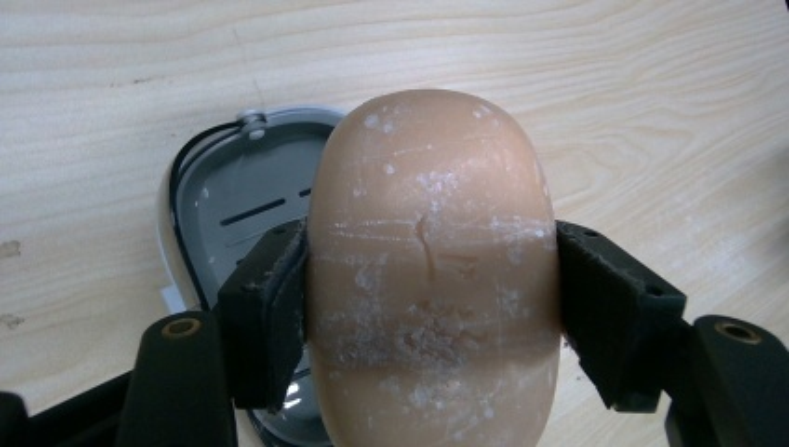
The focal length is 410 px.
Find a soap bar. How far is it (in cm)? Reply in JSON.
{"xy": [434, 330], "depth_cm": 8.1}
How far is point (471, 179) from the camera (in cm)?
8.4
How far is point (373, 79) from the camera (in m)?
0.218
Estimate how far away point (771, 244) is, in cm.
34.9
